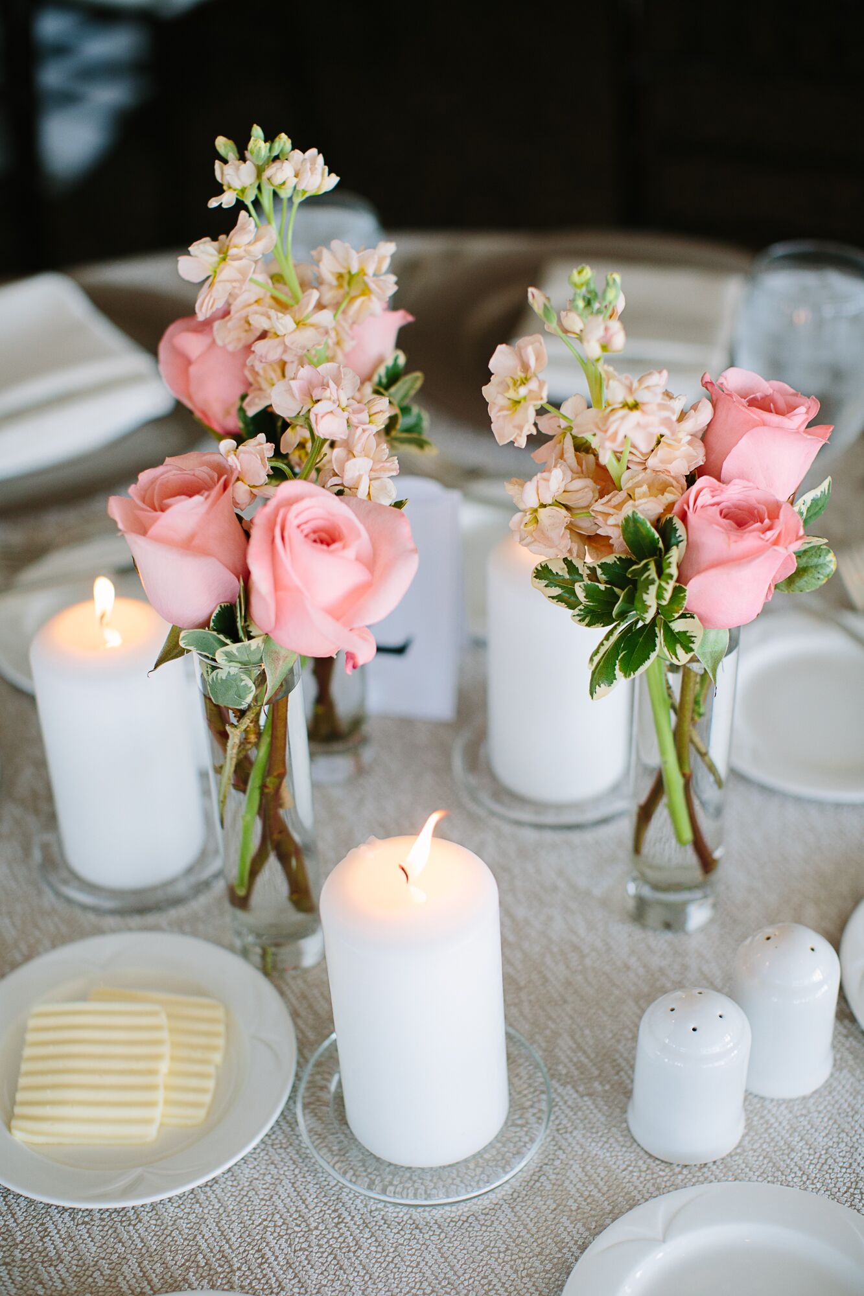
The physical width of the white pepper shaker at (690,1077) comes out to 4.5 centimeters.
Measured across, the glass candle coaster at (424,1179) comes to 10.1 centimeters.
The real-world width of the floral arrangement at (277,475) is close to 10.4 centimeters.
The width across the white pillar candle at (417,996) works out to 6.7 centimeters.
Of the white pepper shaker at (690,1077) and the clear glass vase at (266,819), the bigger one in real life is the clear glass vase.
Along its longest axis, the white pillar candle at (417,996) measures 13.0 centimeters.
